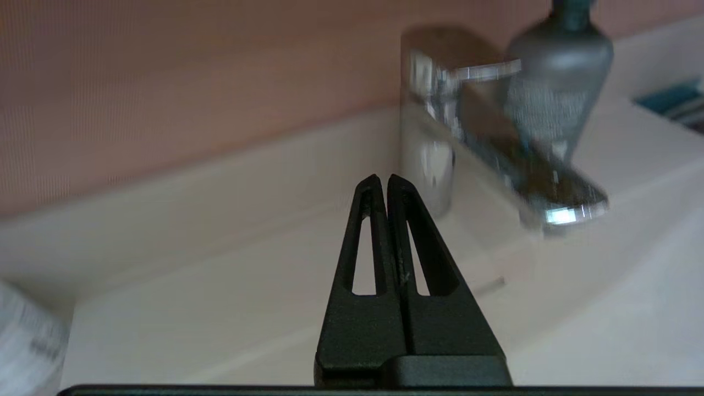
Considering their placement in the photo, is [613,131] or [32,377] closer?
[32,377]

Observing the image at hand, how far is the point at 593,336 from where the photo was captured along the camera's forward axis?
0.333 meters

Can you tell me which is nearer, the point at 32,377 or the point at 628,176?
the point at 32,377

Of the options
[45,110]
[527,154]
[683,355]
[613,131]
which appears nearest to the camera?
[527,154]

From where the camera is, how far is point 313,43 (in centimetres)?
26.8

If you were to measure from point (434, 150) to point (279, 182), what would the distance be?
0.142 metres

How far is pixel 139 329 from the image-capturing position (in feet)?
0.943

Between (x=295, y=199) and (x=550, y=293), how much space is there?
26.2 centimetres

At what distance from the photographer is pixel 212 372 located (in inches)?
10.23

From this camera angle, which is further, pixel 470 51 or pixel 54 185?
pixel 54 185

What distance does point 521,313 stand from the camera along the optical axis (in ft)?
1.114

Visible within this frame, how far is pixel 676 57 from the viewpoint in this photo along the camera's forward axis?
1.255 feet

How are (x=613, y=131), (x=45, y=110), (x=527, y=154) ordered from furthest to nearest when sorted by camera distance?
(x=613, y=131)
(x=45, y=110)
(x=527, y=154)

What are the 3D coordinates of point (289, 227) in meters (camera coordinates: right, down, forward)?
(-0.060, 0.022, 0.344)

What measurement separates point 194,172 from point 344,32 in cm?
16.6

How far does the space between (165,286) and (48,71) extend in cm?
18.4

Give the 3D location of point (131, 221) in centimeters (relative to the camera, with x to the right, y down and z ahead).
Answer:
(-18.3, 1.4, 29.4)

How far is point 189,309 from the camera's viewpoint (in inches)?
11.61

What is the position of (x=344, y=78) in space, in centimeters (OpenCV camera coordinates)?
(-0.6, -10.5, 29.4)

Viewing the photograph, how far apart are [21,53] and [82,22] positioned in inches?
1.56

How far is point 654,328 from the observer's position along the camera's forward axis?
322 mm

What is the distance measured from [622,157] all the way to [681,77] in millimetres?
163

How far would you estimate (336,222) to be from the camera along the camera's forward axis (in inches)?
13.49
